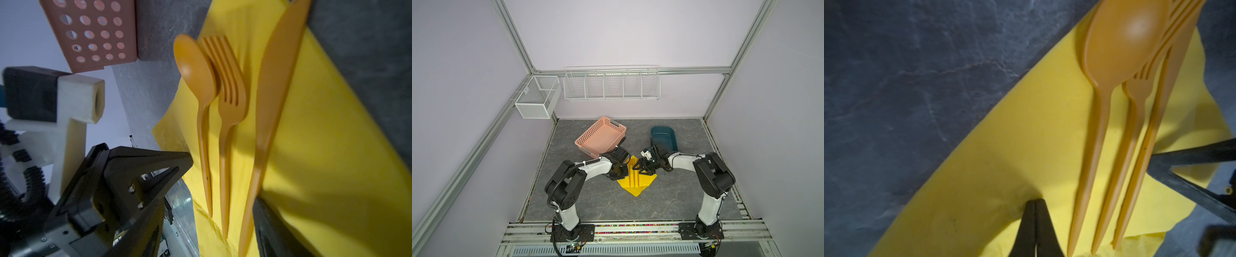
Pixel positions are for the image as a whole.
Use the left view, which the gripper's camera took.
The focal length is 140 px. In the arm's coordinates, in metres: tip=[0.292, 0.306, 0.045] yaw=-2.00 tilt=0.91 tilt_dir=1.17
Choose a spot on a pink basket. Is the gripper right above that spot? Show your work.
Pink basket: pixel (93, 33)
Where the gripper would land: (237, 181)
Offset right in the image ≈ -0.187 m
Offset up in the image ≈ 0.097 m
Image right, in the arm's axes = (cos(yaw), sin(yaw)) = (cos(-2.00), sin(-2.00)) = (-0.416, -0.909)
Image up, in the arm's axes = (-sin(yaw), cos(yaw)) = (0.909, -0.416)
Move = offset right × image right + offset up × image up = -0.187 × (-0.416, -0.909) + 0.097 × (0.909, -0.416) = (0.166, 0.130) m
New position = tip + move = (0.292, 0.306) + (0.166, 0.130) = (0.458, 0.436) m
Distance to move = √(0.166² + 0.130²) = 0.211 m
Lined up (within 0.02 m)? 0.211 ≥ 0.02, so no
